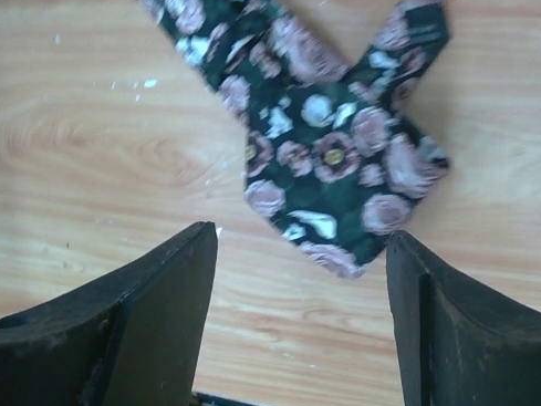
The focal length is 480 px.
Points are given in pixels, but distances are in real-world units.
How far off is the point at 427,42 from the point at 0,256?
0.340 meters

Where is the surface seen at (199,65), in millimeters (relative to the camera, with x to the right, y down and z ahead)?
(-38, -76, 264)

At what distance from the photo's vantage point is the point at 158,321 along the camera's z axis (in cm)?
10.0

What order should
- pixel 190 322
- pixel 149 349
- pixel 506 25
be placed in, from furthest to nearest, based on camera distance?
pixel 506 25
pixel 190 322
pixel 149 349

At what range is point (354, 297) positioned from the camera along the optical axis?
0.282 meters

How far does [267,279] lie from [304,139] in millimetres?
107

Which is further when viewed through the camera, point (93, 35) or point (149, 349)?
point (93, 35)

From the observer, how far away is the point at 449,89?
230 mm

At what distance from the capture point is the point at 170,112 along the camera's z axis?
0.292 meters

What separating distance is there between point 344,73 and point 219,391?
23.1 cm

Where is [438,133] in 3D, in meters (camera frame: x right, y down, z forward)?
(0.088, -0.036, 0.238)

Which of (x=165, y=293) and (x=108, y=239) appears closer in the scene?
(x=165, y=293)

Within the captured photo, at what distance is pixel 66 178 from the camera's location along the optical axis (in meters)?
0.335

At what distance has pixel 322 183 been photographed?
0.227m

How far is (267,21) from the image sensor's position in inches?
9.49

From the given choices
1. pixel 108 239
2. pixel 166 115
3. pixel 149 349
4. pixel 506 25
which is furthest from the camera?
pixel 108 239

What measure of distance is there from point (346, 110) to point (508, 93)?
82mm

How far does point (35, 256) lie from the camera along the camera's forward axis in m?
0.364

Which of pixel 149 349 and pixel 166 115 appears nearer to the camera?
pixel 149 349

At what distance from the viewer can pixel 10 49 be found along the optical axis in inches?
12.65

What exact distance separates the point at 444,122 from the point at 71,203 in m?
0.251

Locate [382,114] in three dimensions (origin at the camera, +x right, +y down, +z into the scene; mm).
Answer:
(52, -41, 212)

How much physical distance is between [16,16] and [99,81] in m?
0.071
